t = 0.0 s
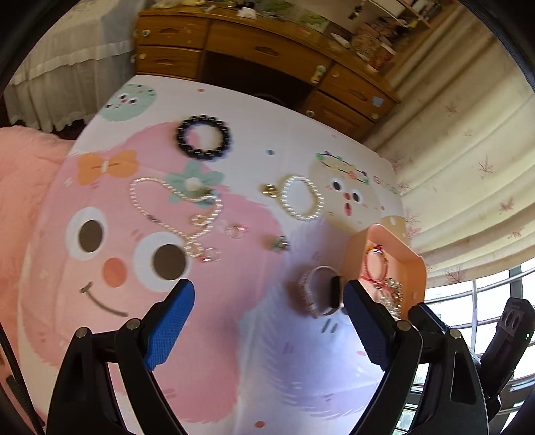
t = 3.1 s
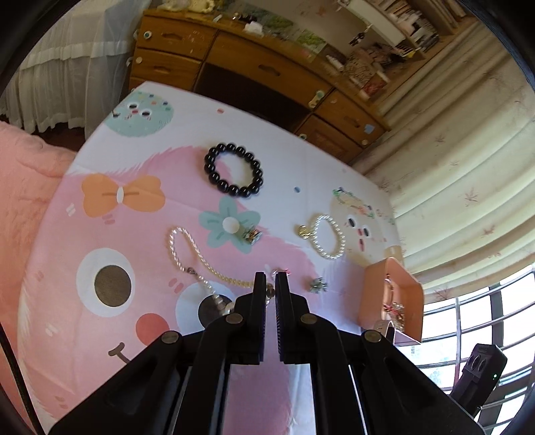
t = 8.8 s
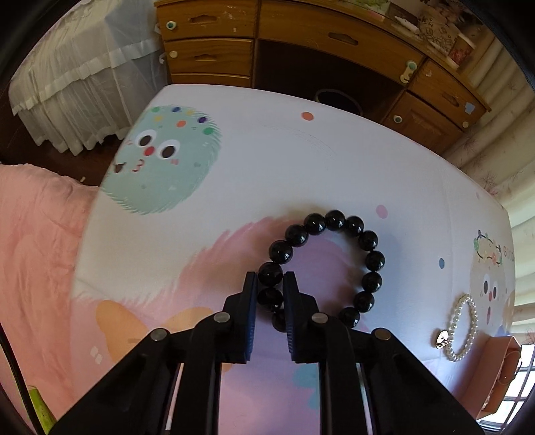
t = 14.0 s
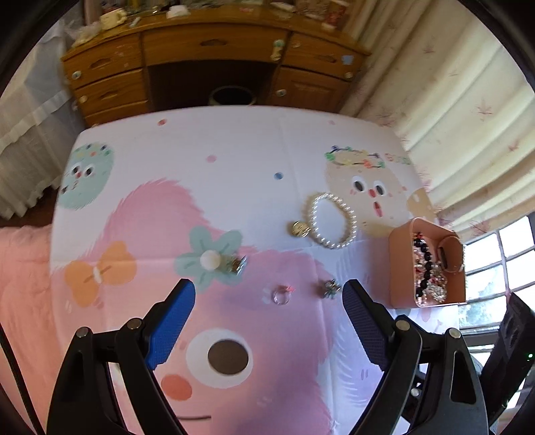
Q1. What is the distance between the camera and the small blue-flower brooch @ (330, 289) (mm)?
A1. around 220 mm

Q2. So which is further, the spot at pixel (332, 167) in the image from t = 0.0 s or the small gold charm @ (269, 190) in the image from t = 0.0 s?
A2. the spot at pixel (332, 167) in the image from t = 0.0 s

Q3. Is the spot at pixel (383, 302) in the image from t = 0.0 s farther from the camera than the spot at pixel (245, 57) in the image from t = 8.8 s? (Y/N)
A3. N

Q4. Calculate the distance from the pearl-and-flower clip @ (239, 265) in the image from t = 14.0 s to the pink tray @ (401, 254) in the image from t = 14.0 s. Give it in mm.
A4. around 213 mm

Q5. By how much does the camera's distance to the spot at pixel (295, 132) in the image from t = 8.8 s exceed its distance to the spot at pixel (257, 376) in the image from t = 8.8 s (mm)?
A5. around 60 mm

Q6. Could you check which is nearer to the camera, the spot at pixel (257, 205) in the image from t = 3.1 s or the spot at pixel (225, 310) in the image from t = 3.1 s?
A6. the spot at pixel (225, 310) in the image from t = 3.1 s

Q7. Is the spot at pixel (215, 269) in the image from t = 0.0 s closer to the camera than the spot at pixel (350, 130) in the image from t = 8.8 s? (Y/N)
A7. N

